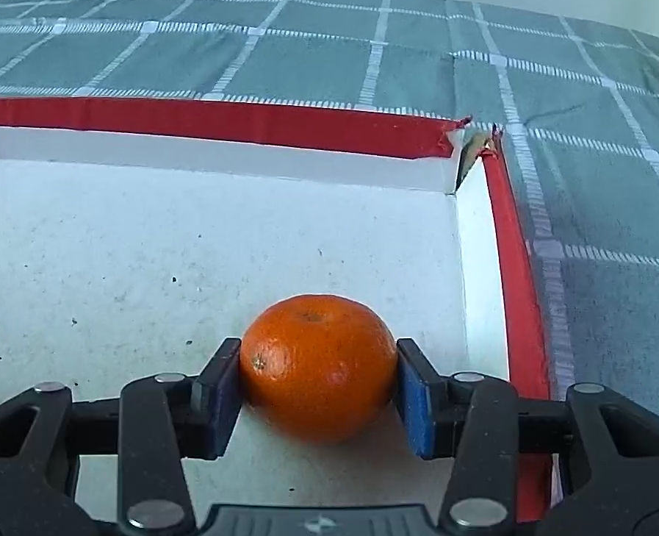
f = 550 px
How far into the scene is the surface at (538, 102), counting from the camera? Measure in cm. around 32.7 cm
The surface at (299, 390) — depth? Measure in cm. around 11.7 cm
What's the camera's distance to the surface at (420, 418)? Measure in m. around 0.104 m
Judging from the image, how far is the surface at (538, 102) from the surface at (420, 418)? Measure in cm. around 28.7 cm
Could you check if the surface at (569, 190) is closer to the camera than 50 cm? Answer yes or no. yes
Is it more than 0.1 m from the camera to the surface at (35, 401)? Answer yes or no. no
